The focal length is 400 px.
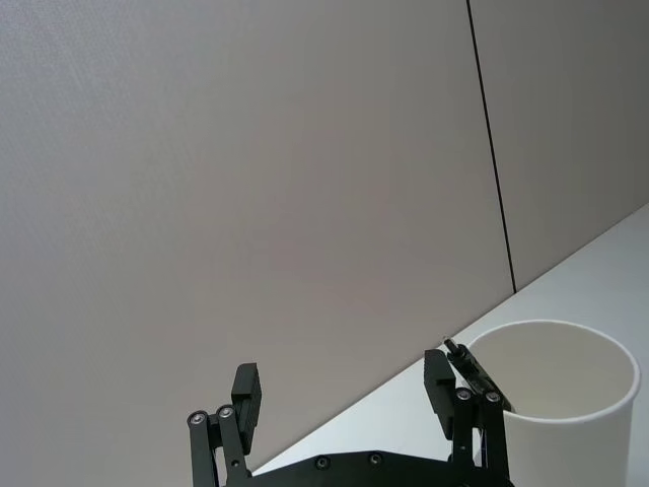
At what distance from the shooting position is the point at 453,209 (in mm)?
441

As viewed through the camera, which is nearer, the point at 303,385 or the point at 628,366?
the point at 628,366

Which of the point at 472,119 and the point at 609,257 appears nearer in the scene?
the point at 472,119

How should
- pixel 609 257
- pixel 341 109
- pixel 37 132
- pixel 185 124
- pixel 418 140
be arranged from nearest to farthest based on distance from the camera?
pixel 37 132 → pixel 185 124 → pixel 341 109 → pixel 418 140 → pixel 609 257

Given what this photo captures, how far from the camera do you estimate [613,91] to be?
0.556 m

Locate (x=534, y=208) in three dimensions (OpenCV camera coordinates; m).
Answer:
(0.268, -0.038, 0.510)

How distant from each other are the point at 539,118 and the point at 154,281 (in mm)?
474

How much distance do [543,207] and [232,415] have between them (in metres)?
0.500

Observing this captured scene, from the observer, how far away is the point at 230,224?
322mm

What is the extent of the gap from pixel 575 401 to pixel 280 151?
0.277m

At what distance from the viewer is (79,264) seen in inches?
10.78

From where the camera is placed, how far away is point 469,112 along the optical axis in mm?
432

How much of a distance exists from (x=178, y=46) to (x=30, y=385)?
257 mm

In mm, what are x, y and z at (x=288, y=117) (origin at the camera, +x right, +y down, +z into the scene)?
(-32, -101, 333)

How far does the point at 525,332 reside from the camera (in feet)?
0.852

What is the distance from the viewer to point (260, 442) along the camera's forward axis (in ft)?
1.185

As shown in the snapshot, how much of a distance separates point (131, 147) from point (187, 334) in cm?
14.7

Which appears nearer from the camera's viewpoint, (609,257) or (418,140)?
(418,140)

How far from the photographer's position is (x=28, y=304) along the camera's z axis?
0.262m

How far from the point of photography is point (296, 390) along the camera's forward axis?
37.3cm

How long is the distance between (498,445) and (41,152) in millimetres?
297

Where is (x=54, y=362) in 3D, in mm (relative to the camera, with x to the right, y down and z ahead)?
(-189, 87, 274)

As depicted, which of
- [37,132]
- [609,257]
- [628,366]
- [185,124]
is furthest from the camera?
[609,257]
